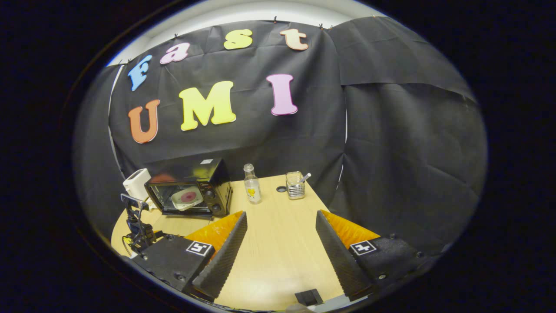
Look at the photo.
Operator: Quick one: depth of the surface at (306, 171) in mm?
Robot: About 894 mm
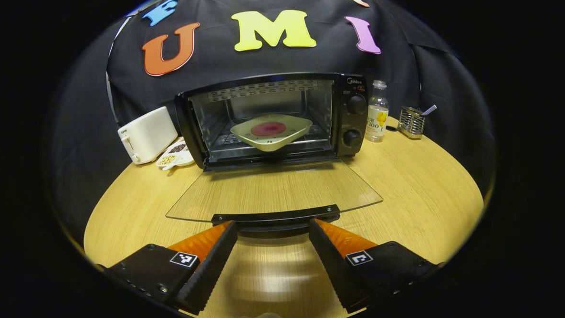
Operator: Quick one: depth of the surface at (223, 79) in mm?
Robot: About 461 mm
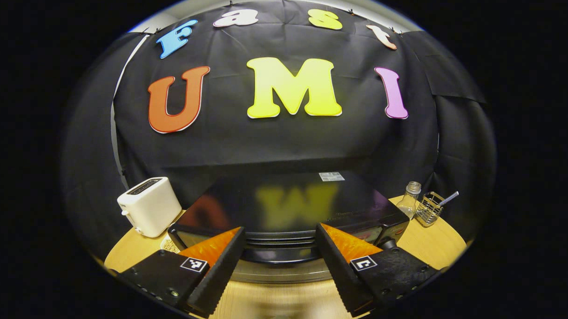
Operator: Quick one: depth of the surface at (384, 138) in mm?
Robot: About 486 mm
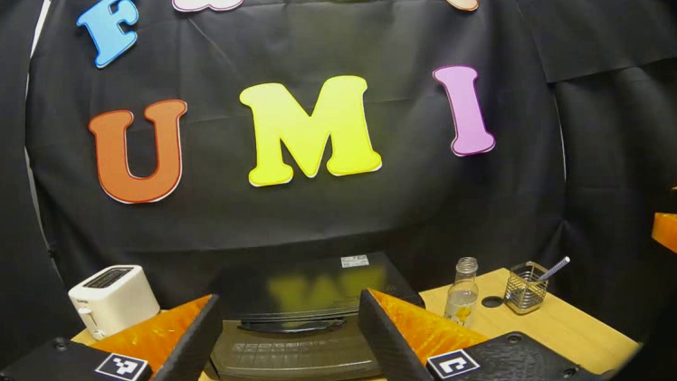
Operator: Quick one: depth of the surface at (152, 370) in mm?
Robot: About 62 mm
